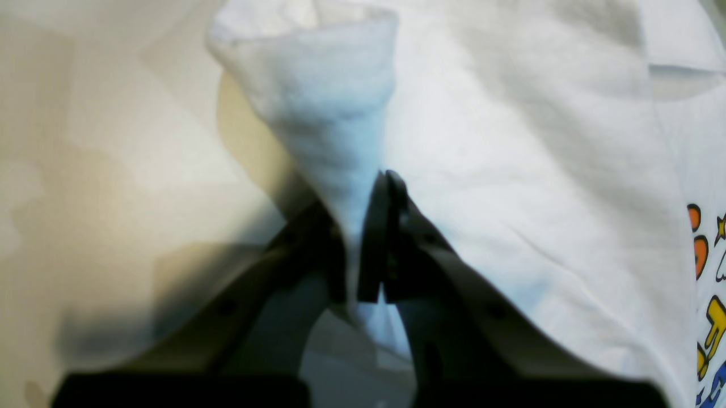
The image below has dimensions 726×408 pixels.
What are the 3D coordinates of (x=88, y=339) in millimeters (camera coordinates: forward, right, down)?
(114, -105, 50)

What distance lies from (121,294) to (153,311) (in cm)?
1.3

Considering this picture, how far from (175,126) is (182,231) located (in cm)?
3.9

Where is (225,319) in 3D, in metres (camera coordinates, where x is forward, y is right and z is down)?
(0.059, -0.028, 0.022)

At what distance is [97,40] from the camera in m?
0.103

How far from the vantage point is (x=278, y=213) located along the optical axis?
0.128 metres

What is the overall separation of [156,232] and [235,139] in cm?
4.5

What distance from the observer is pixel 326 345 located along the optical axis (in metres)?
0.139

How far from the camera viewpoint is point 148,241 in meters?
0.114

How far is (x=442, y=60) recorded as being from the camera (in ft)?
0.439

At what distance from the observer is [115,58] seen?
105mm

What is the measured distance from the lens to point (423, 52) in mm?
131

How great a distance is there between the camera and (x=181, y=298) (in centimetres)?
12.0

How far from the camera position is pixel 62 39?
0.329 feet

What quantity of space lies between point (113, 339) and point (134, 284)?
24 millimetres

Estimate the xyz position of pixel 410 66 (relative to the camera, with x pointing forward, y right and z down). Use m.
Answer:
(0.129, 0.017, -0.059)
